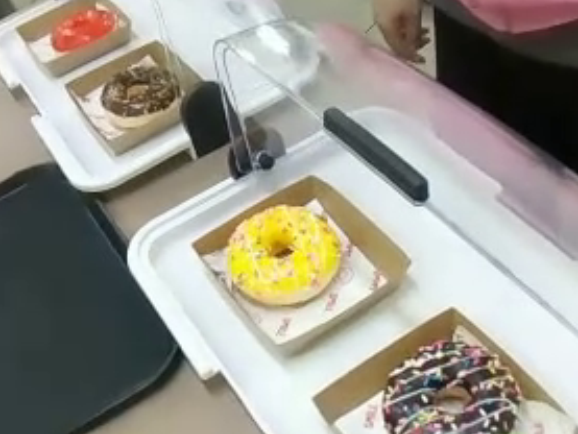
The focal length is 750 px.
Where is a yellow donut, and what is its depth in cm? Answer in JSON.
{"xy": [282, 247], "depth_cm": 62.4}
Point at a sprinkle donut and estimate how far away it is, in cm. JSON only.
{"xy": [449, 399], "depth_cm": 47.8}
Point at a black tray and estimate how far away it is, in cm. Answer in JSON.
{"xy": [19, 334], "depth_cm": 65.7}
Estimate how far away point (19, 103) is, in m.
0.927
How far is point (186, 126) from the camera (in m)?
0.744
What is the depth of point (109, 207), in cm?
74.8
